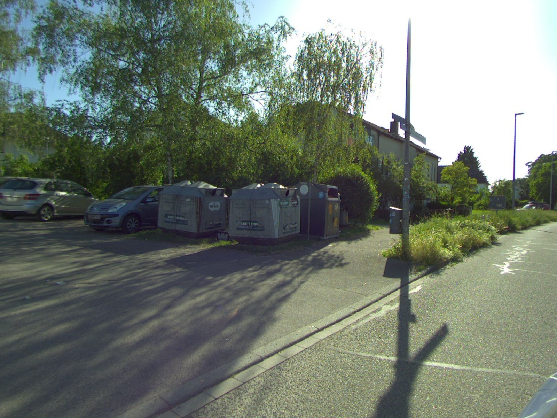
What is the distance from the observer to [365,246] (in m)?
9.75

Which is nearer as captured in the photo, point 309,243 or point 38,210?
point 309,243

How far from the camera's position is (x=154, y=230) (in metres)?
10.1

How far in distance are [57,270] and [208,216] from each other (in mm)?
4626

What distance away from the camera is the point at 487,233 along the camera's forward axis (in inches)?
524

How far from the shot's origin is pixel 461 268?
26.0 ft

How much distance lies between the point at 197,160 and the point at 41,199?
578 centimetres

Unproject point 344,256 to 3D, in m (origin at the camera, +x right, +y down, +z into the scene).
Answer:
(1.56, 1.09, 8.18)

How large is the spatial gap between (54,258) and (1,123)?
753 inches

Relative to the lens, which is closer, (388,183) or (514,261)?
(514,261)

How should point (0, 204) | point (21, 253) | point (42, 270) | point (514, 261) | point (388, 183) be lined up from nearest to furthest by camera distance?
1. point (42, 270)
2. point (21, 253)
3. point (514, 261)
4. point (0, 204)
5. point (388, 183)

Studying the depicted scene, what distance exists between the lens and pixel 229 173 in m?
14.6

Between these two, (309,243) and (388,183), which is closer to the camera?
(309,243)

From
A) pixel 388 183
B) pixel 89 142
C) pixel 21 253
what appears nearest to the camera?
pixel 21 253

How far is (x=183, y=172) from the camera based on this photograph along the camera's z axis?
1335 centimetres

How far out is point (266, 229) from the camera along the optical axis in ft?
28.6

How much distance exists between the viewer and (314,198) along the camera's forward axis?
35.7 feet

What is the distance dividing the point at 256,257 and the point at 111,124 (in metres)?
9.97

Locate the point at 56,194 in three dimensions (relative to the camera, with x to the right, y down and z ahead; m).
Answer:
(-8.55, -0.54, 13.45)

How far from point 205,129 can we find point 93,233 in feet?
27.2

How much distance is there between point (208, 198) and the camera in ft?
32.4

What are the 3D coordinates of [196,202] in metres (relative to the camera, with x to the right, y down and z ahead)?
(-2.28, -0.18, 9.62)

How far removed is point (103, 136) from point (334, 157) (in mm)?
9554
